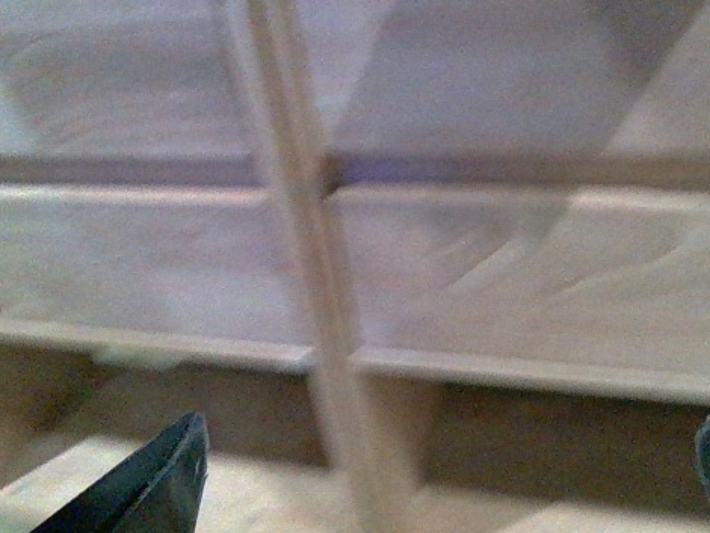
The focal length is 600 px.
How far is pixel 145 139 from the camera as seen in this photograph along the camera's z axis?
424mm

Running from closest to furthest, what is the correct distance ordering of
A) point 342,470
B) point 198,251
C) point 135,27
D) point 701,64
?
1. point 701,64
2. point 135,27
3. point 198,251
4. point 342,470

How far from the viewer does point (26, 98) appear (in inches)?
16.95

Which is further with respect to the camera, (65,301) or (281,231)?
(65,301)

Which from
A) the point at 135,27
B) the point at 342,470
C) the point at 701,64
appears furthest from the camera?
the point at 342,470

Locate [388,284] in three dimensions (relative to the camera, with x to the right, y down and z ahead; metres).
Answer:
(0.025, 0.013, 0.438)

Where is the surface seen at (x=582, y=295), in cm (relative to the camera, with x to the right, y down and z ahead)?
(15.1, 1.9, 39.1)

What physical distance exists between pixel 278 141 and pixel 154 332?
0.250m

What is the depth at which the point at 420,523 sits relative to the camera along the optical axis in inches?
26.25

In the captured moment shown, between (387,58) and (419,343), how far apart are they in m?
0.219

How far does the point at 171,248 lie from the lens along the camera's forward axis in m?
0.477

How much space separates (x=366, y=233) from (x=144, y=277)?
20.4cm

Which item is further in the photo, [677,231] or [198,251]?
[198,251]

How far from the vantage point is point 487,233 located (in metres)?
0.386

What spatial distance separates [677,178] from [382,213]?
180 mm

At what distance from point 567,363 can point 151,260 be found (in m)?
0.332

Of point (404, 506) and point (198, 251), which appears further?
point (404, 506)

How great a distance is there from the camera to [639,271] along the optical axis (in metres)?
0.369

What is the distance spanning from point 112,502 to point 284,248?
36.8 centimetres

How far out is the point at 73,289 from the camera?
542 mm

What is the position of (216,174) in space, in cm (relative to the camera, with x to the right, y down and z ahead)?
(-9.5, -6.3, 42.7)

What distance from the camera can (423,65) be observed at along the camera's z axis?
1.099 feet

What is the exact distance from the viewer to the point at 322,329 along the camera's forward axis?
477 millimetres
